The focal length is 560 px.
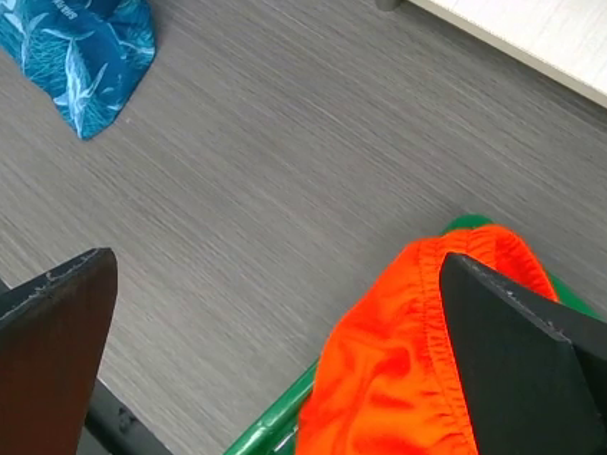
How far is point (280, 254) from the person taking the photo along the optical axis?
44.6 cm

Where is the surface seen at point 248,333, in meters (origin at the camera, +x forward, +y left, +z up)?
(0.440, 0.043, -0.082)

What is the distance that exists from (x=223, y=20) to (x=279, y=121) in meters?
0.109

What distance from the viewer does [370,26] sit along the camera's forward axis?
18.29 inches

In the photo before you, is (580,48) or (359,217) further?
(359,217)

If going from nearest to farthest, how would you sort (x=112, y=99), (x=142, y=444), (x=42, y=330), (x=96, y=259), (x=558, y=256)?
(x=42, y=330) → (x=96, y=259) → (x=558, y=256) → (x=142, y=444) → (x=112, y=99)

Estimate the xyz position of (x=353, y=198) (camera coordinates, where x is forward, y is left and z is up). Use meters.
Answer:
(0.444, -0.039, 0.023)

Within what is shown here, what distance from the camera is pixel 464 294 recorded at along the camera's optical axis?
0.432 feet

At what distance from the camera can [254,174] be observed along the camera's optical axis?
0.459 m

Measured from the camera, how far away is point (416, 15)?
46.0cm

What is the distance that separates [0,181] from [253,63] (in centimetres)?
25.0

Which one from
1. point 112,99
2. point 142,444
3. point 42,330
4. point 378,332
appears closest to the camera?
point 42,330

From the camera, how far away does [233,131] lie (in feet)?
1.531

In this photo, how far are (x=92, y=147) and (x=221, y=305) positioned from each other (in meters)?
0.182

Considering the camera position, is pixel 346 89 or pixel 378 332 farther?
pixel 346 89

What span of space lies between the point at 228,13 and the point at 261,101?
9.0 centimetres

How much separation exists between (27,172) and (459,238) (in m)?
0.376

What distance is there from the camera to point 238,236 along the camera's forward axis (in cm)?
45.3

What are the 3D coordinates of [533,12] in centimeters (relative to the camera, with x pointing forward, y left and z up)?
(38.1, -15.8, 14.8)

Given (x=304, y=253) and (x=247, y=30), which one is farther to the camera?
(x=247, y=30)

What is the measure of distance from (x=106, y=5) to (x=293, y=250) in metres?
0.243

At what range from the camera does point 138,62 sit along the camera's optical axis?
0.482 meters

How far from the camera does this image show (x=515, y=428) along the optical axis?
10.4cm
